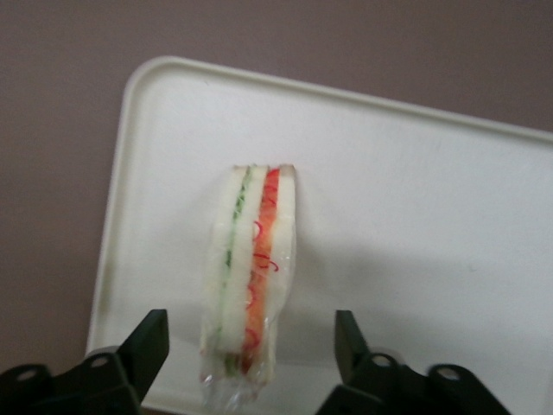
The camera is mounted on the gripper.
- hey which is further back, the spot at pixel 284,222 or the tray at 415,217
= tray at 415,217
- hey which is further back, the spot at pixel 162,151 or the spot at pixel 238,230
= spot at pixel 162,151
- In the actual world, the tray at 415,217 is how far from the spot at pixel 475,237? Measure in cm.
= 4.8
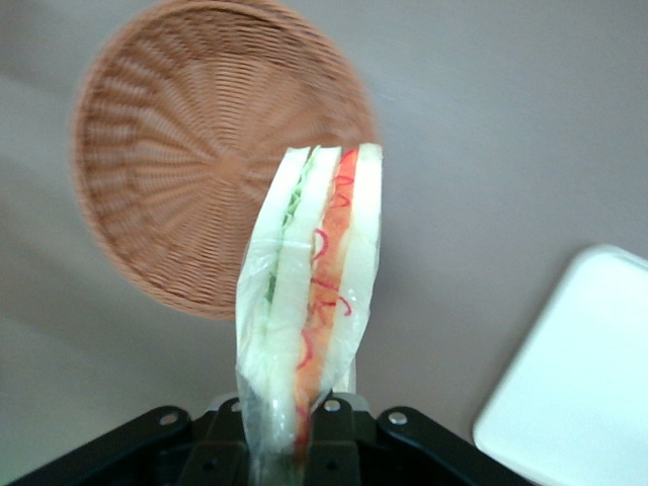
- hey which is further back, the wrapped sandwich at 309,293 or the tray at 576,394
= tray
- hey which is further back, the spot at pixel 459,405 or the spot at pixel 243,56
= spot at pixel 459,405
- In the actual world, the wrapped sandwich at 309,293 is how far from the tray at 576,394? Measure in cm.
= 42.9
